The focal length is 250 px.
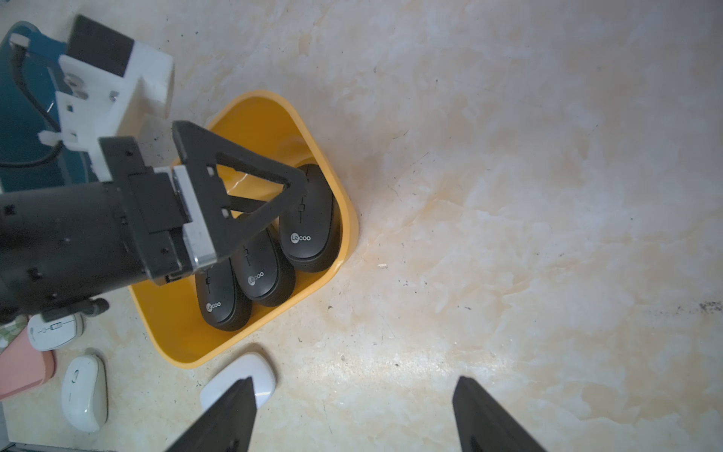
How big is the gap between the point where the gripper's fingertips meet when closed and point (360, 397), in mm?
191

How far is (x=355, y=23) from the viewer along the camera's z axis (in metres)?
0.240

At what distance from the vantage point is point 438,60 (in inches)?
8.67

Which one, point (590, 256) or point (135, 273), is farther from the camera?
point (590, 256)

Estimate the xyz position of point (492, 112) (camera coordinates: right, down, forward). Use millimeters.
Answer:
(112, -95, 209)

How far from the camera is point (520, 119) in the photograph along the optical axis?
20.4cm

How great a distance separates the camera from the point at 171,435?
0.344 m

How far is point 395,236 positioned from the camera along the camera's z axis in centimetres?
23.8

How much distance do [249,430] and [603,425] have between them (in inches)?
10.44

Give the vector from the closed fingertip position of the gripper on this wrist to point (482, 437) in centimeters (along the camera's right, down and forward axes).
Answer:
(3.6, 0.4, -2.2)

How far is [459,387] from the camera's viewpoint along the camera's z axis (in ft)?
0.293

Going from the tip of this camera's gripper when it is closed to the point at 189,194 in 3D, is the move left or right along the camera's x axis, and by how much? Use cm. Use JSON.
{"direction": "left", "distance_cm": 8.3}

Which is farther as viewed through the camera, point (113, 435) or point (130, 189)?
point (113, 435)

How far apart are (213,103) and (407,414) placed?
0.375 meters

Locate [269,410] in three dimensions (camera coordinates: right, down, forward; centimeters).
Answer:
(-10.1, 18.8, 29.2)

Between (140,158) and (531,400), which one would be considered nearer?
(140,158)

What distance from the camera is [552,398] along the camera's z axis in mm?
206

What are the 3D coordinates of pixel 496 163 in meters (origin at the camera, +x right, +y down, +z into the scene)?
(0.116, -0.056, 0.210)

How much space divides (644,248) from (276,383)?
350 mm

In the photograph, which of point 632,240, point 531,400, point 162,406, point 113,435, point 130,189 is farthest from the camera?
point 113,435

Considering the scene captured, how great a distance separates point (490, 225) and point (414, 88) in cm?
13.1

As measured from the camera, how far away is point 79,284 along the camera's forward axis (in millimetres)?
118

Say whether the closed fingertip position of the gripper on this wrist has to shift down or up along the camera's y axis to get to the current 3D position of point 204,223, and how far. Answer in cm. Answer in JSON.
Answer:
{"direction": "up", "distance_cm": 5.6}

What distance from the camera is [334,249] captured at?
232 mm

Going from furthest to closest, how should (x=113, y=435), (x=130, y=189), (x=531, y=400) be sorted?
1. (x=113, y=435)
2. (x=531, y=400)
3. (x=130, y=189)

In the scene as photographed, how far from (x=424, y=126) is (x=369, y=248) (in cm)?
11.4

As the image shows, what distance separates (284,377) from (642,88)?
1.279 ft
